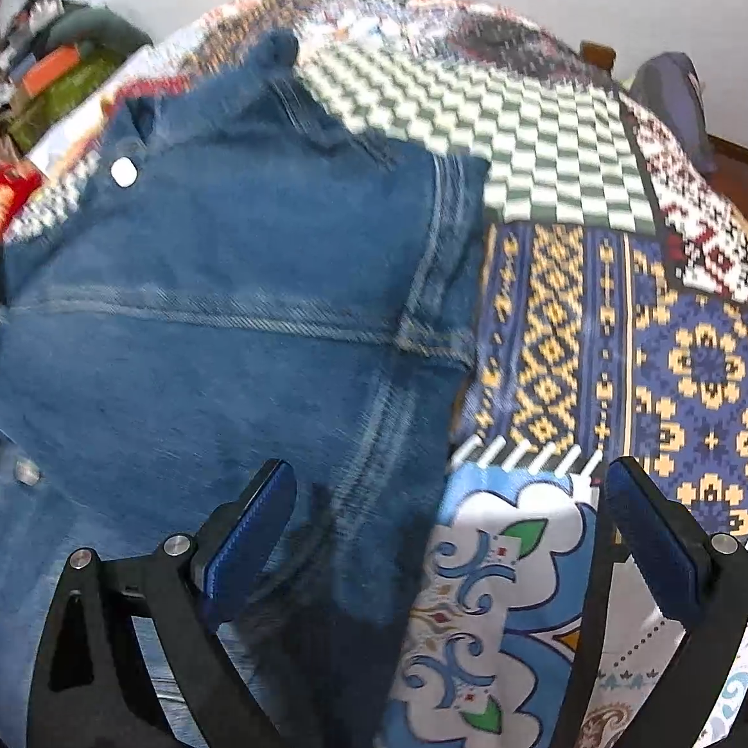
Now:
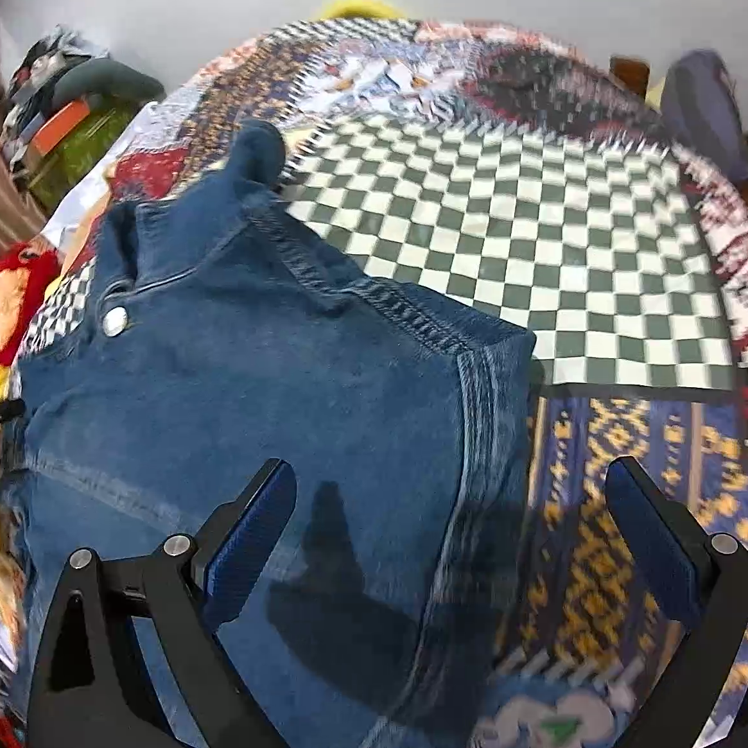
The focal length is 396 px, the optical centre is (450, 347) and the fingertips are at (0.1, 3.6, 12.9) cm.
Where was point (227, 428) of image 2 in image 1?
[222, 234]
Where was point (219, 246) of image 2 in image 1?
[236, 105]
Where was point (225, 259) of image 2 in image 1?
[239, 116]
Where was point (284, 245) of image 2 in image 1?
[293, 106]
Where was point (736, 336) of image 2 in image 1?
[662, 205]
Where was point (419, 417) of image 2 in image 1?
[396, 195]
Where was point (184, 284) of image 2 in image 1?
[198, 137]
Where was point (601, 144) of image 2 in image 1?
[556, 83]
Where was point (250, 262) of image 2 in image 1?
[261, 118]
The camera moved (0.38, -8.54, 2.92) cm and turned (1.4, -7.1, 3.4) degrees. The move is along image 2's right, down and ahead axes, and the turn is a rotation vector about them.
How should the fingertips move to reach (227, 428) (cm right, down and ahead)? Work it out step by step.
In image 1: (222, 234)
Lens distortion: too large to triangulate
Estimated depth ≈ 15.5 cm
Right of the camera ≈ -10.0 cm
Down from the camera ≈ 3.6 cm
Offset = (right, down, depth) − fingertips = (-10.0, 3.6, 15.5) − (0.1, 3.6, 12.9) = (-10.1, 0.0, 2.6) cm
Between the fingers? no
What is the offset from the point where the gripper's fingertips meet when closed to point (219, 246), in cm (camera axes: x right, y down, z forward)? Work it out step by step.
In image 1: (236, 105)
Lens distortion: too large to triangulate
Estimated depth ≈ 17.4 cm
Right of the camera ≈ -11.9 cm
Down from the camera ≈ -5.2 cm
Offset = (right, down, depth) − fingertips = (-11.9, -5.2, 17.4) − (0.1, 3.6, 12.9) = (-12.0, -8.8, 4.5) cm
Between the fingers? no
